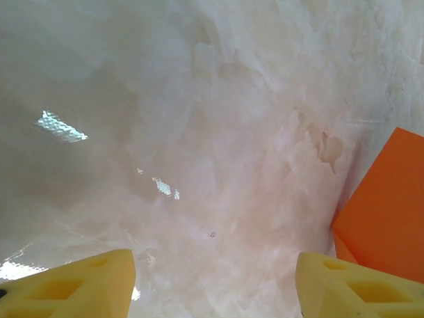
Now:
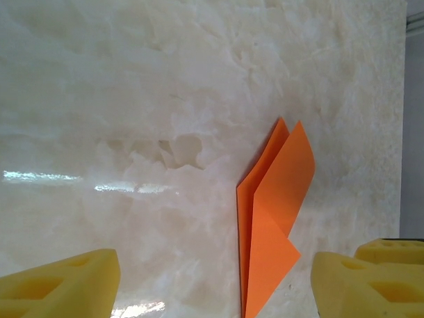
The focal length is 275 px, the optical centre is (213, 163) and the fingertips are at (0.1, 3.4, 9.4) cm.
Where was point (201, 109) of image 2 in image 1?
[354, 123]
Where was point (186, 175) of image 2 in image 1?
[324, 172]
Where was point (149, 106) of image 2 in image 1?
[330, 99]
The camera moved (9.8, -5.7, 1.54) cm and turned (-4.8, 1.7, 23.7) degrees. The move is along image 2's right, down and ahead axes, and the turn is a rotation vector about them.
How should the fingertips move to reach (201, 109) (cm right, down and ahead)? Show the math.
Match in image 1: (354, 123)
Lens distortion: small
Corrected for the turn = (354, 123) rotated by (4.8, -1.7, -23.7) degrees = (315, 48)
Parallax in x = 315 - 201 = 114 px
Pixels from centre = 315 - 213 = 102 px
Depth = (focal length × move right - pixels from centre × move ahead) / parallax = (275 × 9.8 - 102 × 1.54) / 114 = (2695 - 157.08) / 114 = 2537.92 / 114 = 22.3 cm
Right of the camera = (x - centre x) × depth / focal length = (201 - 213) × 22.3 / 275 = -1.0 cm
Down from the camera = (y - centre y) × depth / focal length = (109 - 163) × 22.3 / 275 = -4.4 cm
Offset = (right, down, depth) - fingertips = (-1.0, -4.4, 22.3) - (0.1, 3.4, 9.4) = (-1.1, -7.8, 12.9) cm
Between the fingers? no
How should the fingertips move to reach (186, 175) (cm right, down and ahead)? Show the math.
Match in image 1: (324, 172)
Lens distortion: small
Corrected for the turn = (324, 172) rotated by (4.8, -1.7, -23.7) degrees = (305, 106)
Parallax in x = 305 - 186 = 119 px
Pixels from centre = 305 - 213 = 92 px
Depth = (focal length × move right - pixels from centre × move ahead) / parallax = (275 × 9.8 - 92 × 1.54) / 119 = (2695 - 141.68) / 119 = 2553.32 / 119 = 21.5 cm
Right of the camera = (x - centre x) × depth / focal length = (186 - 213) × 21.5 / 275 = -2.1 cm
Down from the camera = (y - centre y) × depth / focal length = (175 - 163) × 21.5 / 275 = 0.9 cm
Offset = (right, down, depth) - fingertips = (-2.1, 0.9, 21.5) - (0.1, 3.4, 9.4) = (-2.2, -2.5, 12.1) cm
Between the fingers? no
